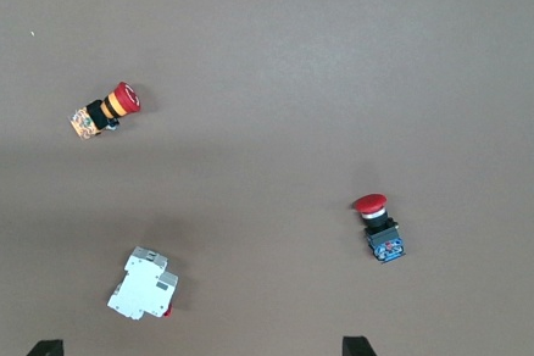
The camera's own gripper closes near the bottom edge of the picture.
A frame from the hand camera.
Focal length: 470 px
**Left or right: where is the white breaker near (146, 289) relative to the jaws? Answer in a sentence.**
The white breaker near (146, 289) is positioned to the gripper's left.

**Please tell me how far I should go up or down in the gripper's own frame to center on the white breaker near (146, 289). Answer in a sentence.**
The up/down offset of the white breaker near (146, 289) from the tool axis, in the end effector's frame, is 0.124 m down.

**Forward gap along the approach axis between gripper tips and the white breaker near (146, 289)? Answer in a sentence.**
Along the gripper's pointing direction, the white breaker near (146, 289) lies ahead of the fingertips by 0.392 m.

